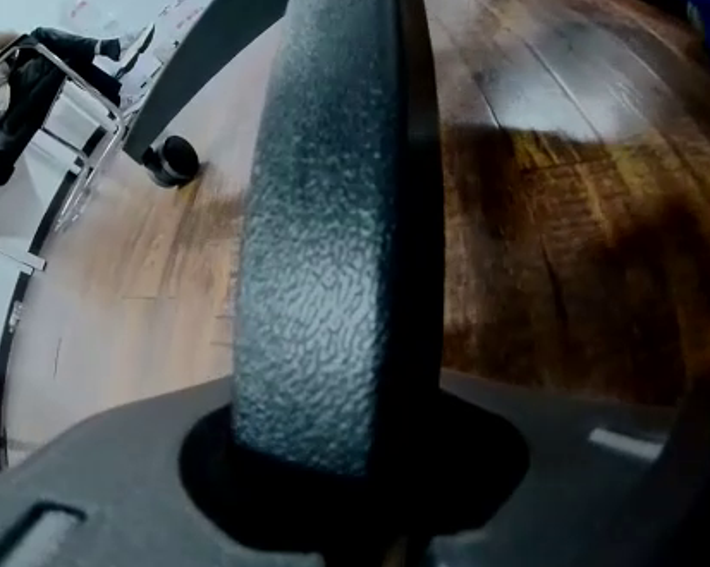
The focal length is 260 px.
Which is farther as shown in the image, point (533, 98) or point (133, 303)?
point (133, 303)

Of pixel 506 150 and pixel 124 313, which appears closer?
pixel 506 150

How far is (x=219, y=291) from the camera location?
0.665 feet

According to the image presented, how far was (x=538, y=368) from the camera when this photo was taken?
0.11 meters

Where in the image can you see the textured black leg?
(332, 196)

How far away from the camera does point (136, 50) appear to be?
2.110 feet

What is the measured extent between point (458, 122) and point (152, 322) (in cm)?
33.7

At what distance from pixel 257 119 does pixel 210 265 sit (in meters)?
0.20

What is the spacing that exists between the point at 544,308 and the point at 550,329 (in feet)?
0.04

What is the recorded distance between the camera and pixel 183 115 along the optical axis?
16.02 inches

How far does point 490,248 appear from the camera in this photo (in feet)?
0.44

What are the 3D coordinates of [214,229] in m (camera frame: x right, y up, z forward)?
(-0.140, 0.050, 0.232)

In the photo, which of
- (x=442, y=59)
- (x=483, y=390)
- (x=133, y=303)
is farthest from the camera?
(x=133, y=303)

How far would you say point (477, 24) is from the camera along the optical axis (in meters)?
0.18

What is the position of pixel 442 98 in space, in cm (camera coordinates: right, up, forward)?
(7.4, 14.9, 17.2)

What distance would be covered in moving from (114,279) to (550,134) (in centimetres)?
53.4

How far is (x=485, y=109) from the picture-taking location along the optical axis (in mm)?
155

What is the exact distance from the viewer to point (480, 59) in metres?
0.17
